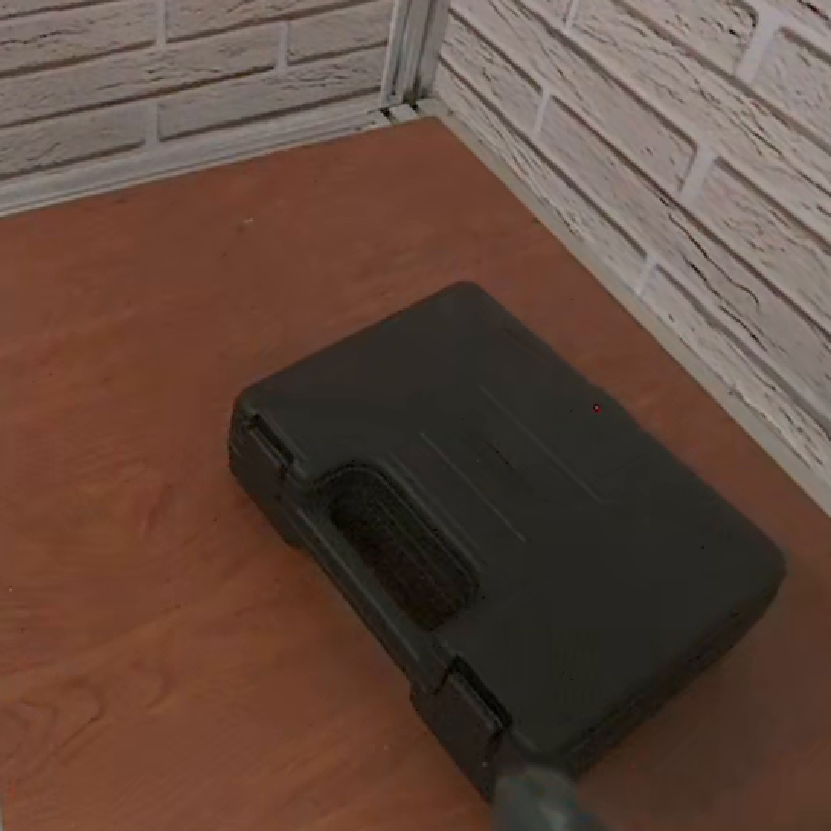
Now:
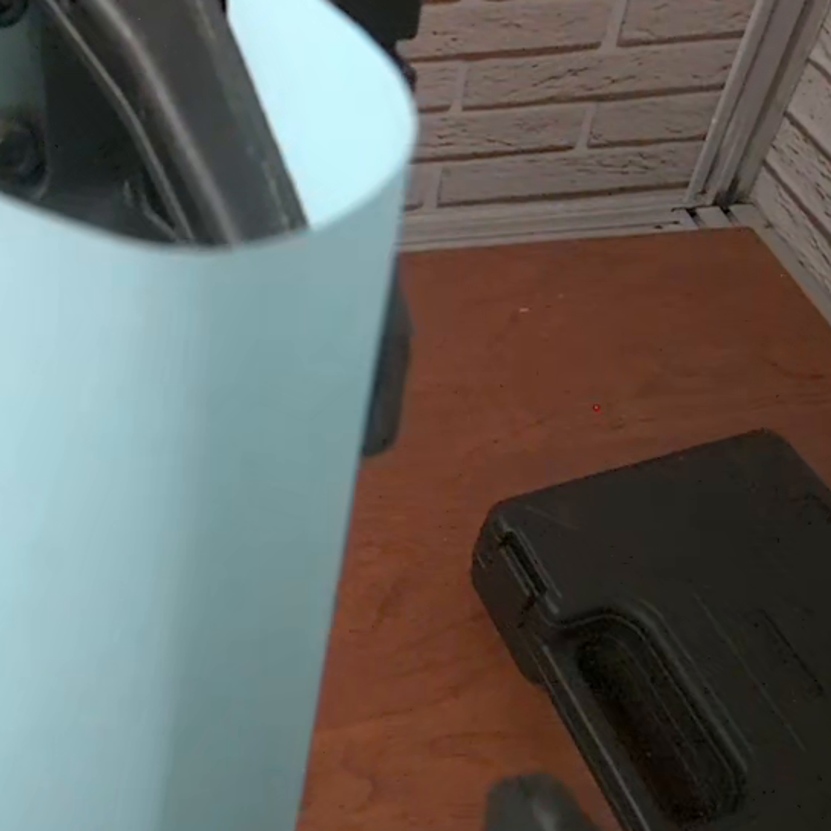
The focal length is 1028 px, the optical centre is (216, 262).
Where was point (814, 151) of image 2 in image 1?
[477, 39]
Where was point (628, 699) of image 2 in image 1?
[378, 538]
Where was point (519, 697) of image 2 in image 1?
[286, 566]
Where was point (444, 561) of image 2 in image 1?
[203, 462]
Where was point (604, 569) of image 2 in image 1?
[342, 428]
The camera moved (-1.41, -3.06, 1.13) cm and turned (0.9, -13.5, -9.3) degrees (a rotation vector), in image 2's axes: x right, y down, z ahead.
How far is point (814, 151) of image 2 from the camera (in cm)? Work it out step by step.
Match in image 1: (477, 39)
Lens distortion: small, but non-square pixels can throw off triangulation
Depth ≈ 78.3 cm
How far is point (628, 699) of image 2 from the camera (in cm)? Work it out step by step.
Match in image 1: (378, 538)
Lens distortion: small, but non-square pixels can throw off triangulation
Depth ≈ 48.6 cm
